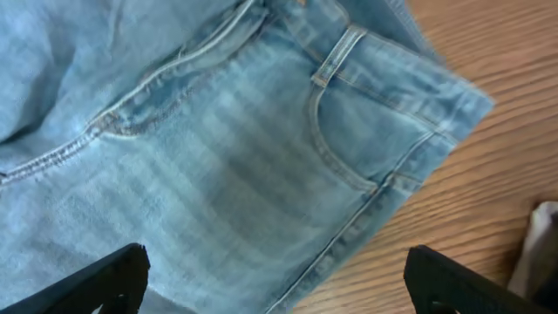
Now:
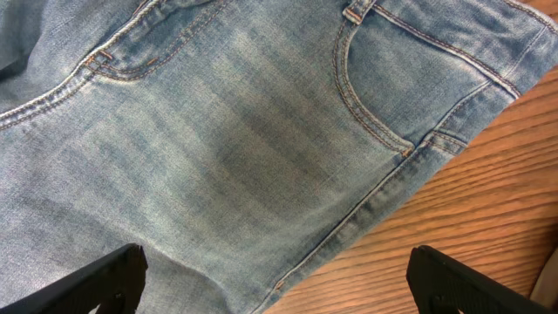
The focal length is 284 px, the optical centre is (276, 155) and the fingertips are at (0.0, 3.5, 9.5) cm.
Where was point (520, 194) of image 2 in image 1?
[474, 225]
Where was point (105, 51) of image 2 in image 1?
[113, 112]
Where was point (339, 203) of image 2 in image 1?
[316, 238]
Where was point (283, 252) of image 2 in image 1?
[267, 286]
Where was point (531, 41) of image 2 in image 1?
[459, 101]
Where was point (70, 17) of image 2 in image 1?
[86, 86]
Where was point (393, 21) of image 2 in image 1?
[352, 85]
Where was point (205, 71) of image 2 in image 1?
[197, 126]
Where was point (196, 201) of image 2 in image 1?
[188, 240]
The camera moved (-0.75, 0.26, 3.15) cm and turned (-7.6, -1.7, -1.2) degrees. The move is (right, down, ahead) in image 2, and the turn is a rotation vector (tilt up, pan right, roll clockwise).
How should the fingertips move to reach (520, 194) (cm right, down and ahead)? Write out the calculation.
Match in image 1: (474, 225)
Lens distortion: small
Corrected for the turn = (474, 225) rotated by (7.6, 1.7, 1.2) degrees = (481, 191)
Disparity in x = 481 − 520 = -39 px
Pixels from centre = 481 − 276 = 205 px
Depth = (focal length × move right − pixels from centre × move ahead) / disparity = (284 × (-0.75) − 205 × 3.15) / (-39) = (-213 − 645.75) / (-39) = -858.75 / (-39) = 22.0 cm
Right of the camera ≈ 19.2 cm
Down from the camera ≈ 3.1 cm
Offset = (right, down, depth) − fingertips = (19.2, 3.1, 22.0) − (0.0, 3.5, 9.5) = (19.2, -0.4, 12.5) cm
Would the fingertips close on that exact spot? no
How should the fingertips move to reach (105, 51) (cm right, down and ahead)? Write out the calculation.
Match in image 1: (113, 112)
Lens distortion: small
Corrected for the turn = (113, 112) rotated by (7.6, 1.7, 1.2) degrees = (121, 70)
Disparity in y = 70 − 51 = 19 px
Pixels from centre = 70 − 155 = -85 px
Depth = (focal length × move down − pixels from centre × move ahead) / disparity = (284 × 0.26 − (-85) × 3.15) / 19 = (73.84 − (-267.75)) / 19 = 341.59 / 19 = 18.0 cm
Right of the camera = (x − centre x) × depth / focal length = (105 − 276) × 18.0 / 284 = -10.8 cm
Down from the camera = (y − centre y) × depth / focal length = (51 − 155) × 18.0 / 284 = -6.6 cm
Offset = (right, down, depth) − fingertips = (-10.8, -6.6, 18.0) − (0.0, 3.5, 9.5) = (-10.8, -10.1, 8.5) cm
Would the fingertips close on that exact spot? no
